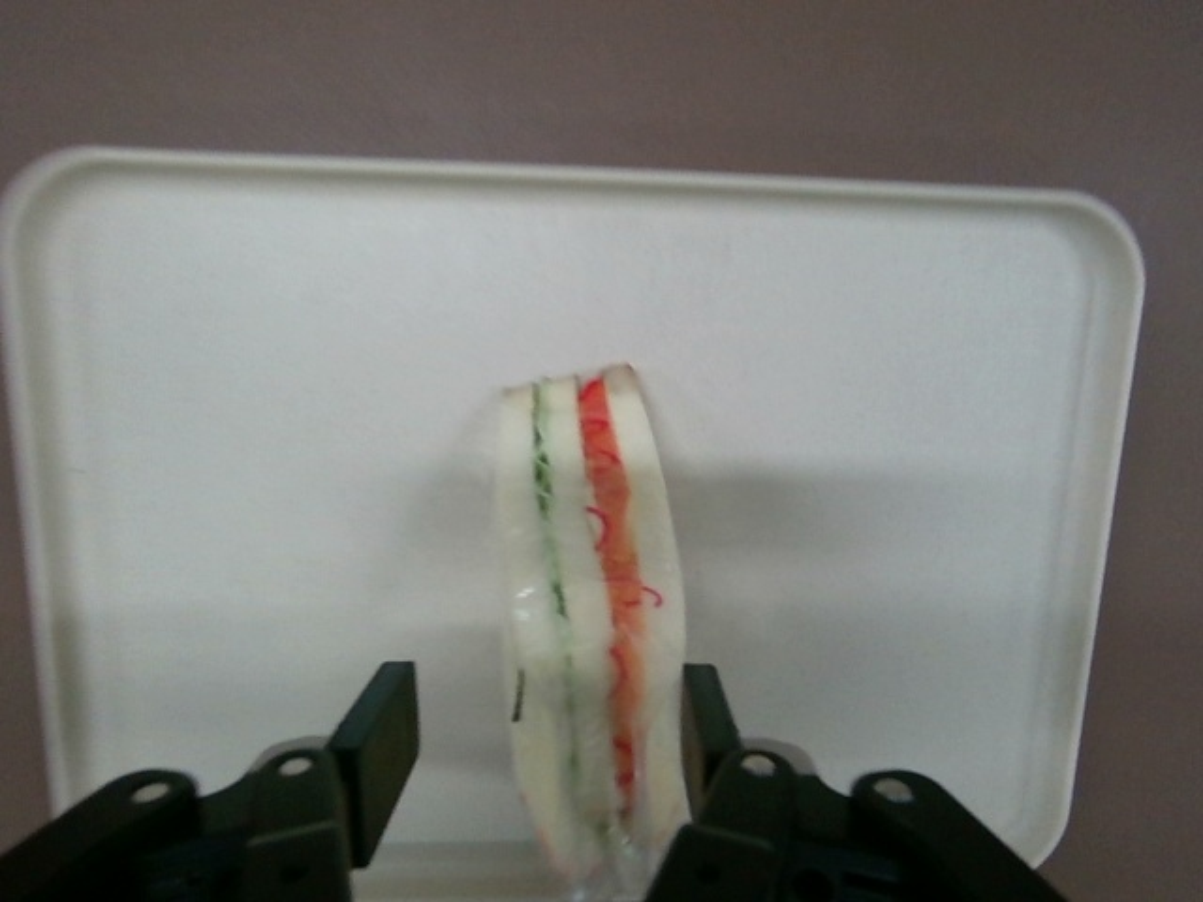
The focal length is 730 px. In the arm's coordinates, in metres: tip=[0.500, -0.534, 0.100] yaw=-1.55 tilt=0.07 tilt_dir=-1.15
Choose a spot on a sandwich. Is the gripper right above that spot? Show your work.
Sandwich: at (579, 621)
Going straight down, the gripper lands at: (552, 639)
Offset right in the image ≈ 0.007 m
Offset up in the image ≈ 0.004 m
Image right, in the arm's axes = (cos(yaw), sin(yaw)) = (cos(-1.55), sin(-1.55)) = (0.021, -1.000)
Image up, in the arm's axes = (-sin(yaw), cos(yaw)) = (1.000, 0.021)
Move = offset right × image right + offset up × image up = 0.007 × (0.021, -1.000) + 0.004 × (1.000, 0.021) = (0.004, -0.007) m
Goal = tip + move = (0.500, -0.534) + (0.004, -0.007) = (0.504, -0.541) m
Distance to move = √(0.004² + (-0.007)²) = 0.008 m
Lined up (within 0.02 m)? 0.008 < 0.02, so yes
